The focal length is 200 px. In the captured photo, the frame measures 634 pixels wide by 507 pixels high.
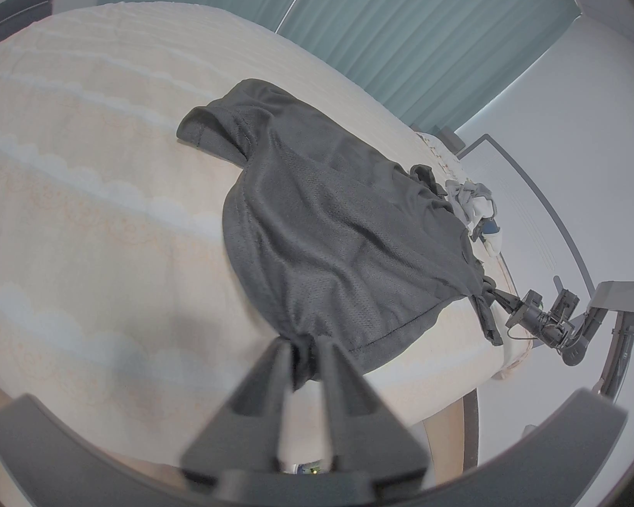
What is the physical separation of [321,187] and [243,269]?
0.083 metres

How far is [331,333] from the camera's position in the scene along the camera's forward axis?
11.5 centimetres

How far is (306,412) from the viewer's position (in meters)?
0.094

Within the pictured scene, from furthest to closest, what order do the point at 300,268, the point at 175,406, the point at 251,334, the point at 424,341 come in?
the point at 424,341
the point at 300,268
the point at 251,334
the point at 175,406

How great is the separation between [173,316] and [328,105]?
0.427 metres

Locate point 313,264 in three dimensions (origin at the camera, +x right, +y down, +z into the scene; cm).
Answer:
(-0.2, 0.7, 12.1)

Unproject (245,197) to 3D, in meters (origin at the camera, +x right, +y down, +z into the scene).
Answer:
(-0.043, -0.034, 0.114)

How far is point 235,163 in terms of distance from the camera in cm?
13.5

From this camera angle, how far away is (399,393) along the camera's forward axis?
13.6 centimetres

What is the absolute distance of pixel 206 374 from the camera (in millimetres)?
74

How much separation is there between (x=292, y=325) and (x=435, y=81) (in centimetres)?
198.6

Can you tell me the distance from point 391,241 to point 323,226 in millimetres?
68

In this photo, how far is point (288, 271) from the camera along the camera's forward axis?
0.364 ft

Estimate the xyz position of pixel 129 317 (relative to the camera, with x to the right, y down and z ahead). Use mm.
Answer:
(-81, 30, 65)

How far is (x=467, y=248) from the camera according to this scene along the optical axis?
408 millimetres

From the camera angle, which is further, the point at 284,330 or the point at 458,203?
the point at 458,203

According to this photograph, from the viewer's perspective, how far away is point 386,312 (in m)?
0.150

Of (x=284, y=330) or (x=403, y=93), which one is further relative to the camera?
(x=403, y=93)

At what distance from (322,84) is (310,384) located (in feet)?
1.990

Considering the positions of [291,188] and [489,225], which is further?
[489,225]

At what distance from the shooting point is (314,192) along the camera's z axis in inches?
5.59

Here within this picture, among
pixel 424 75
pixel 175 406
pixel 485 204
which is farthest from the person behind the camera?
pixel 424 75

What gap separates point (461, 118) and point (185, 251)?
90.90 inches
